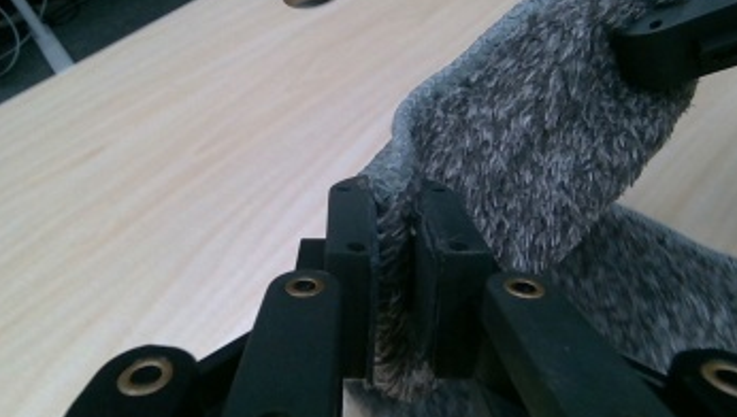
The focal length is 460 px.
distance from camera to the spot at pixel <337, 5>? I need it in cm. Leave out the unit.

36.5

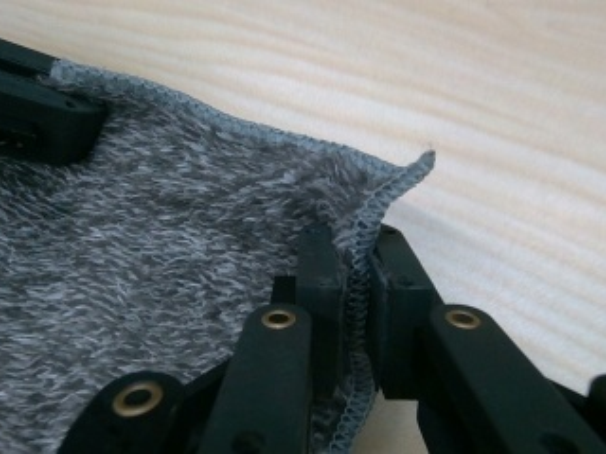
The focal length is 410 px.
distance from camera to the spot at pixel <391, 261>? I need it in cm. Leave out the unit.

8.0

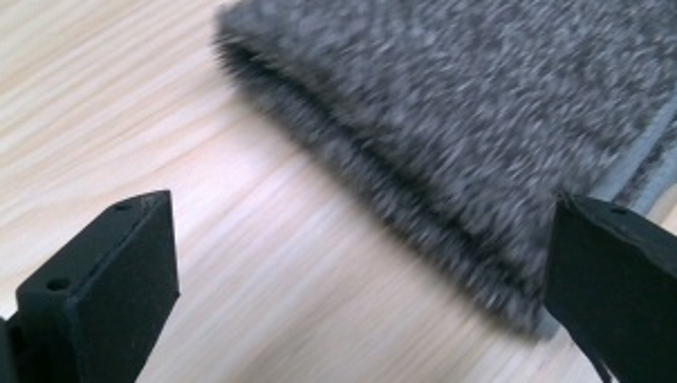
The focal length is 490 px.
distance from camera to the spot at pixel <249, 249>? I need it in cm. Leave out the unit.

14.1

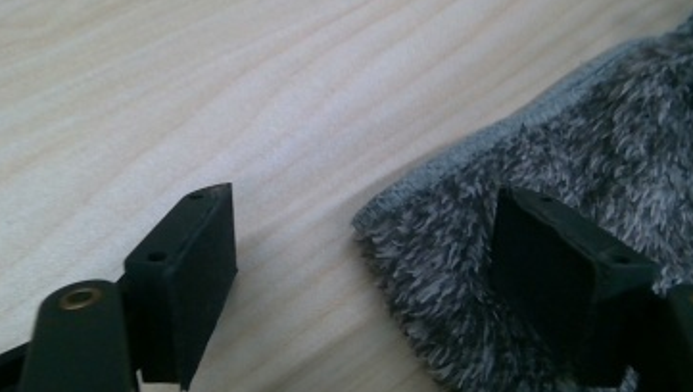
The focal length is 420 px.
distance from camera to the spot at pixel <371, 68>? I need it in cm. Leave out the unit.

13.6

